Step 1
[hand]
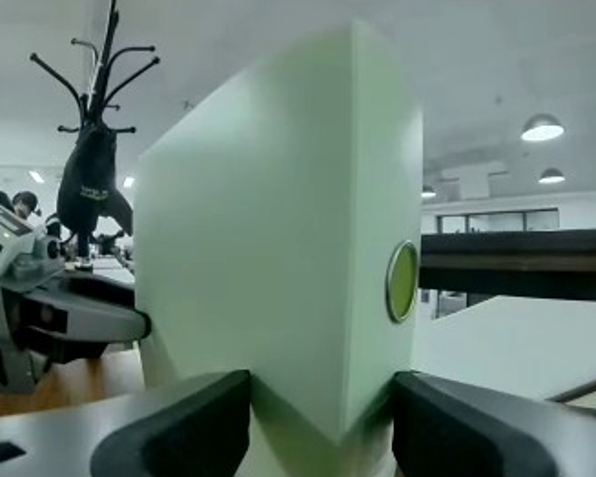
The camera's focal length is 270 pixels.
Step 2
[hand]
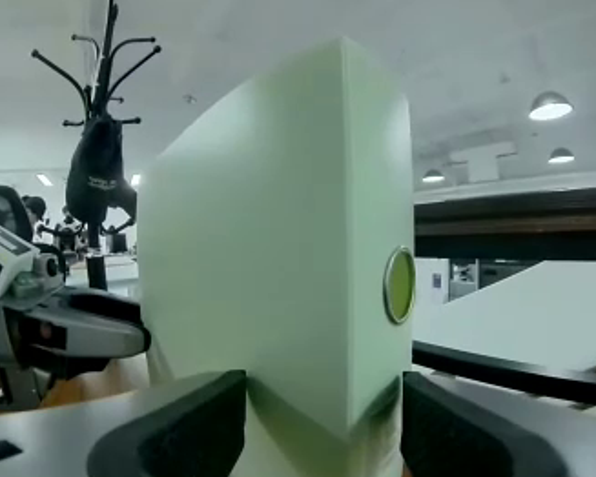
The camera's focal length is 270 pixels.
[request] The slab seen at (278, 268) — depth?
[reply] roughly 10.1 centimeters
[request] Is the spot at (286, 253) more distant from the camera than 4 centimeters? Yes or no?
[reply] yes
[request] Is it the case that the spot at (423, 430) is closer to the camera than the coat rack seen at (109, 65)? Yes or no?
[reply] yes
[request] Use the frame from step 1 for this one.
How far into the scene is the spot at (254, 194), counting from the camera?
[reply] roughly 10.7 centimeters
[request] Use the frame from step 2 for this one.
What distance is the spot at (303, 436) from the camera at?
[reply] roughly 9.5 centimeters
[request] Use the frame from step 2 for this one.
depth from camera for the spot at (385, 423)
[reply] roughly 9.5 centimeters
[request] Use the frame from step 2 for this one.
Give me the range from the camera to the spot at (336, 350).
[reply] roughly 8.7 centimeters
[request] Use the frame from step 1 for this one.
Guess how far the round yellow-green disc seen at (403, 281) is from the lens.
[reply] roughly 9.9 centimeters
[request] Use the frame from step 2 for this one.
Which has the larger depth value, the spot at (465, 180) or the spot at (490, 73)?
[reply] the spot at (465, 180)
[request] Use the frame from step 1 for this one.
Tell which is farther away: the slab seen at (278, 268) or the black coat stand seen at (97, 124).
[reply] the black coat stand
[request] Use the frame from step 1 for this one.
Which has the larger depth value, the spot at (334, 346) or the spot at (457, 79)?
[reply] the spot at (457, 79)
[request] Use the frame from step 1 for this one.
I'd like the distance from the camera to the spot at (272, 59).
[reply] roughly 10.1 centimeters
